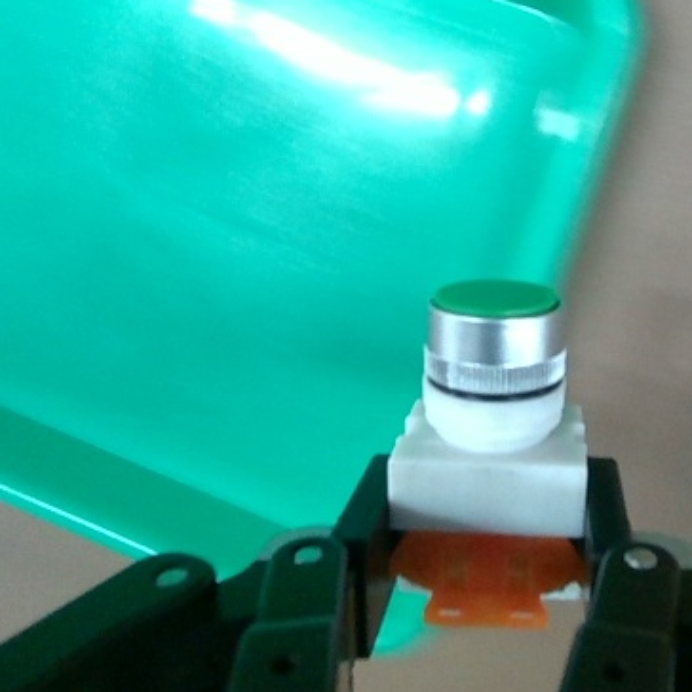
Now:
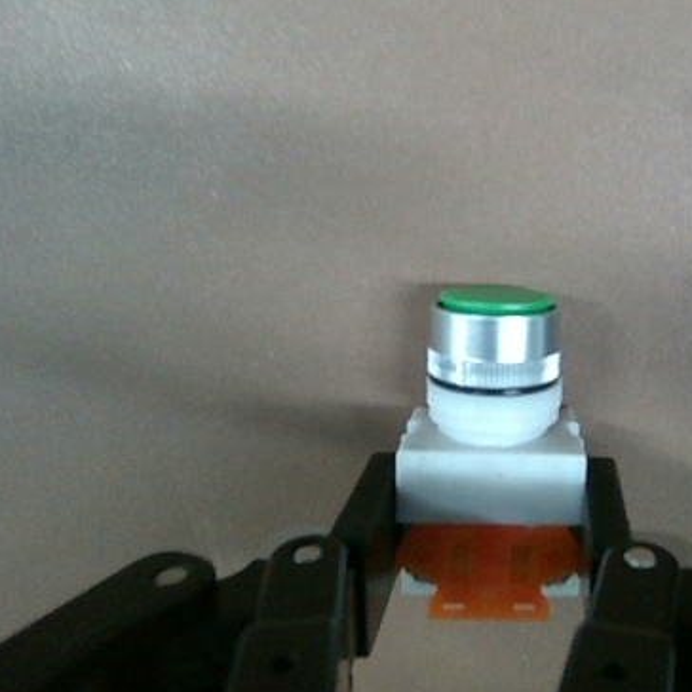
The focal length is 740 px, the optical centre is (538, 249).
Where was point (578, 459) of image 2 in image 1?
moved
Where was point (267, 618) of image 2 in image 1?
on the gripper
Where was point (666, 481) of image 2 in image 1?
out of view
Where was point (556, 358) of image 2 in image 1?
moved
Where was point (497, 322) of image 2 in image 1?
moved
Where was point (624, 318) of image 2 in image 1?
out of view
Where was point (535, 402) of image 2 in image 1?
moved
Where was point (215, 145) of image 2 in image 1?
out of view
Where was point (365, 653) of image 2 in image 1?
on the gripper
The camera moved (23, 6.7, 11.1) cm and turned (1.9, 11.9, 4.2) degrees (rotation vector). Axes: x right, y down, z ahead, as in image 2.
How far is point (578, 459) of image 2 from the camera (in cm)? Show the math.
In image 1: it moved, so can't triangulate
Depth ≈ 13.9 cm
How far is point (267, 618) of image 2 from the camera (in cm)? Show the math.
In image 1: it moves with the camera, so can't triangulate
Depth ≈ 9.6 cm
